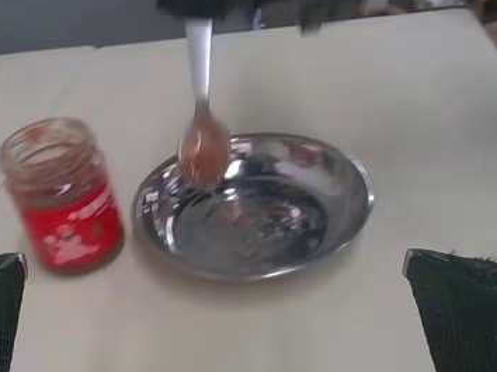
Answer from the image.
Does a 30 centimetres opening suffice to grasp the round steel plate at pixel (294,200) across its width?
Yes.
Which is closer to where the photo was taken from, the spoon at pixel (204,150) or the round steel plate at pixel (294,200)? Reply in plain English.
the spoon
